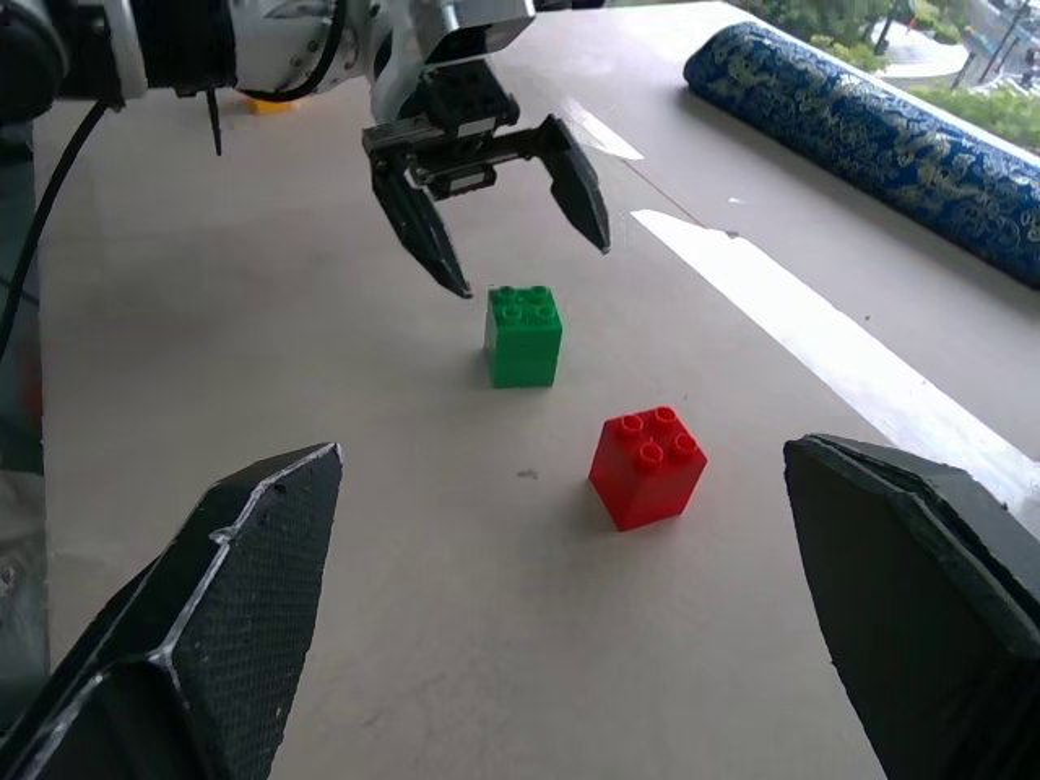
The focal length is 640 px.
Query: Looking at this photo, is the green cube near (525, 329) or the red toy block near (647, 463) farther from where the picture was taken?
[a] the red toy block [b] the green cube
Result: [b] the green cube
Query: What's the minimum gripper opening that fits around the green cube near (525, 329)?
[a] 1.3 in [b] 2.3 in
Result: [a] 1.3 in
